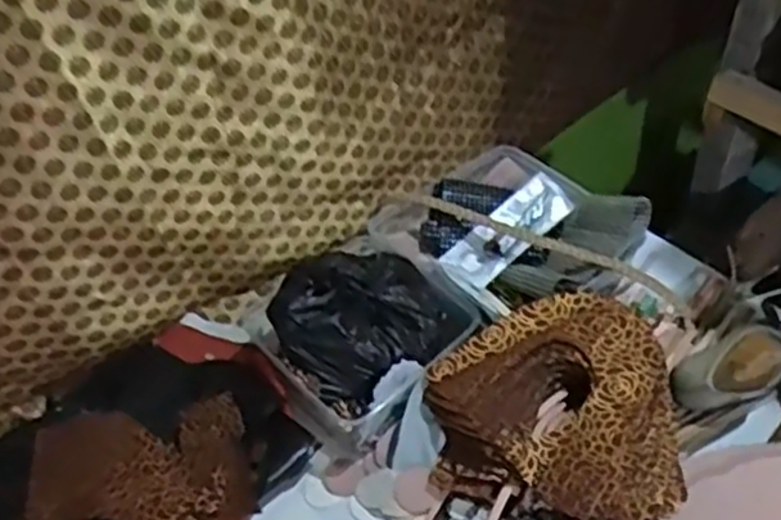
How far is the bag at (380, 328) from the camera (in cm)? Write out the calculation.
Opposite edges: (299, 372), (414, 264)
Actual size ≈ 13.4 cm
Size in the image = √((414 − 299)² + (372 − 264)²) = 158 px
Focal length ≈ 830 px
Depth = focal length × actual size ÷ size in the image = 830 × 13.4 ÷ 158 = 70.4 cm
